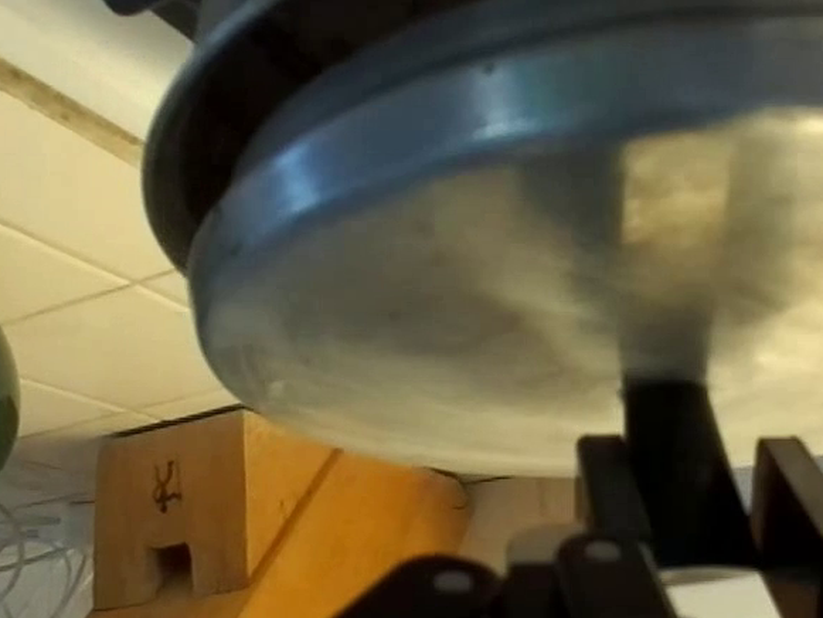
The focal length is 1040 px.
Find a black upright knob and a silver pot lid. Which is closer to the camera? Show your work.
Black upright knob: at (686, 482), depth ≈ 15.3 cm
Silver pot lid: at (686, 243), depth ≈ 12.6 cm
Comparison: 12.6 < 15.3
Closer to the camera: silver pot lid
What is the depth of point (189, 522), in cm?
48.9
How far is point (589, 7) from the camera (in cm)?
11.0
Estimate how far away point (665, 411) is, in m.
0.161
